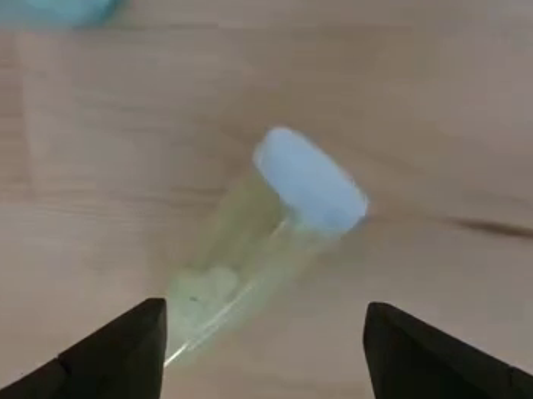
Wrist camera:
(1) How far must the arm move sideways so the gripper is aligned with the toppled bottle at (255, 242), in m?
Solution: 0.002 m to the left
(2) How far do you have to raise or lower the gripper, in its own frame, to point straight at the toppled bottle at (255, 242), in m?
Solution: 0.011 m up
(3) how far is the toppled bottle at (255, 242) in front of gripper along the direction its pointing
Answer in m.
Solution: 0.022 m
